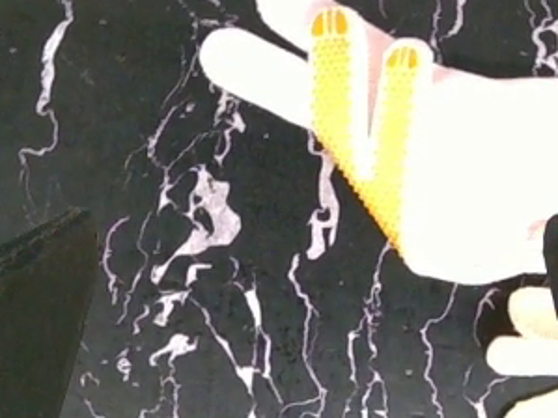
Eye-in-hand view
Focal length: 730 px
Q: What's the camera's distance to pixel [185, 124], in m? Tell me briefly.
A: The z-distance from the camera to pixel [185, 124] is 0.356 meters.
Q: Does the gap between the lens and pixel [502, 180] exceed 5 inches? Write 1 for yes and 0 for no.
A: 1
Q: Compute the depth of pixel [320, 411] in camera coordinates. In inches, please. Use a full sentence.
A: The estimated depth of pixel [320, 411] from the camera is 13.5 inches.
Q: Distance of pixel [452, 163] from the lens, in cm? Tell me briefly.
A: The depth of pixel [452, 163] is 32.9 centimeters.
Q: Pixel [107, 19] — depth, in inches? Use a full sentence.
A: The estimated depth of pixel [107, 19] from the camera is 14.3 inches.
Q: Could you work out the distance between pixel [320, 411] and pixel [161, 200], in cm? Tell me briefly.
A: The 3D distance between pixel [320, 411] and pixel [161, 200] comes to 12.2 centimeters.
